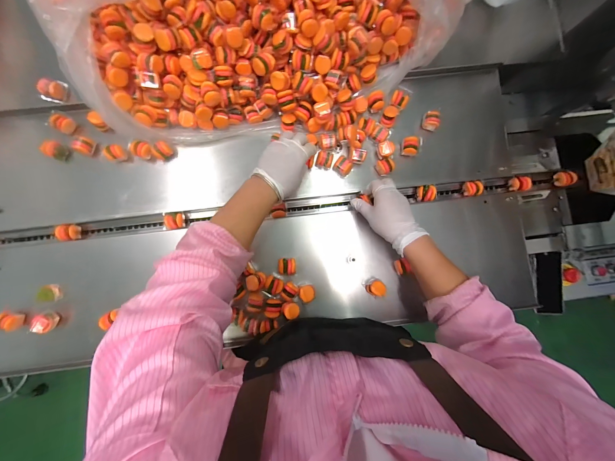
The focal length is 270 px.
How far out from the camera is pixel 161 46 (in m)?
0.442

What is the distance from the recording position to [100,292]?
3.773 feet

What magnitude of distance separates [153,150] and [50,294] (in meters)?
0.321

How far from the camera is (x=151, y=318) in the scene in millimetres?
294

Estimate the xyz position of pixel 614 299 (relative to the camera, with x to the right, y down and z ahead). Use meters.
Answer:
(1.501, 0.339, 1.299)

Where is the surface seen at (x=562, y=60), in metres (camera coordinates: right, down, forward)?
(0.592, -0.395, 0.615)

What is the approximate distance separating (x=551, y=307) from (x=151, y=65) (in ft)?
3.433

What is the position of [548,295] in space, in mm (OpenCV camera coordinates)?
(633, 172, 698)

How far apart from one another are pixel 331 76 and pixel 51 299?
0.654 metres

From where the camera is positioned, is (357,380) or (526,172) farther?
(526,172)

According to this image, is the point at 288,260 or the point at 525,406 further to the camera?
the point at 288,260

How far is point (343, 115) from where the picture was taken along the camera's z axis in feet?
1.691

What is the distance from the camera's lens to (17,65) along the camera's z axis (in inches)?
22.61

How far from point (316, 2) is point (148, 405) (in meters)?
0.597

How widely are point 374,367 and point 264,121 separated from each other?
46.7 centimetres

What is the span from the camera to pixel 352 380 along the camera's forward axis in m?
0.262

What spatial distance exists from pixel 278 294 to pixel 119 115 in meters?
0.420

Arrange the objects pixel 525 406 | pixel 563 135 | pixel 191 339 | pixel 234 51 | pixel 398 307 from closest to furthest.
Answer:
pixel 525 406 < pixel 191 339 < pixel 234 51 < pixel 398 307 < pixel 563 135

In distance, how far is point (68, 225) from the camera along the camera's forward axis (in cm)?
50.6

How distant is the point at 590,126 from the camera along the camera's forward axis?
0.651 m

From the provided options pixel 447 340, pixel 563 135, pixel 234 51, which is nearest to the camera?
pixel 447 340

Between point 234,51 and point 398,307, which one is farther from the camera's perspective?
point 398,307

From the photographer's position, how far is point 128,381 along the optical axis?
24.4cm
